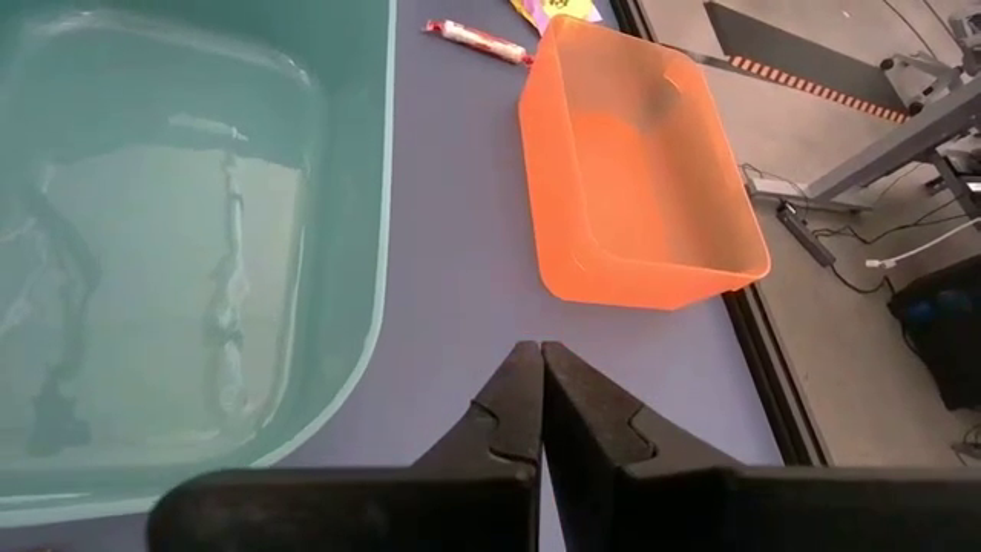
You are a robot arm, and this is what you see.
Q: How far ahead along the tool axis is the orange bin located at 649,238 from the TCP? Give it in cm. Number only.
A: 24.7
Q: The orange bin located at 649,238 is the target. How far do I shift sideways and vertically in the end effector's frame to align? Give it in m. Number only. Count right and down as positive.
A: (+0.100, +0.042)
